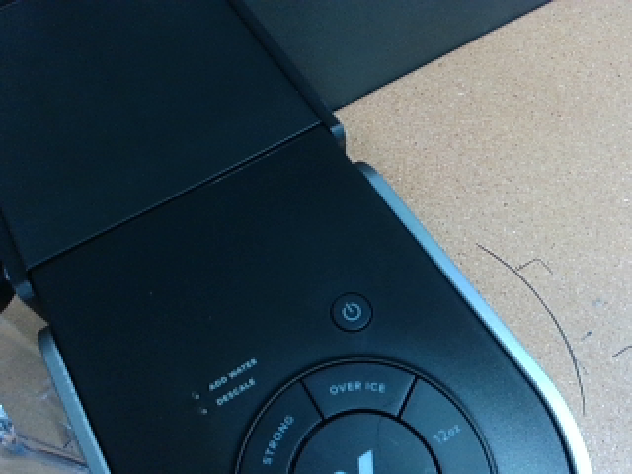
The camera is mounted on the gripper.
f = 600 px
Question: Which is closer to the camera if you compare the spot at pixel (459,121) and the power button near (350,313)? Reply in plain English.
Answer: The power button near (350,313), by the look of it.

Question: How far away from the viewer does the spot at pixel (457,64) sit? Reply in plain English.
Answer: Somewhere near 0.631 metres.

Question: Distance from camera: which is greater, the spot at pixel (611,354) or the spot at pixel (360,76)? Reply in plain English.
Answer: The more distant is the spot at pixel (360,76).

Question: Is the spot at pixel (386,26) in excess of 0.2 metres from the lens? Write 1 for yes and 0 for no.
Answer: 1

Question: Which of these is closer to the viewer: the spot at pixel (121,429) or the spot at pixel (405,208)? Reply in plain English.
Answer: The spot at pixel (121,429) is closer.

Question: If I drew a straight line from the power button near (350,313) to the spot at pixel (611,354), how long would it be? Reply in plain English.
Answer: That's roughly 0.383 metres.

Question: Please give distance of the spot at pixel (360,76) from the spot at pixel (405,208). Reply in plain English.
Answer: approx 0.412 metres

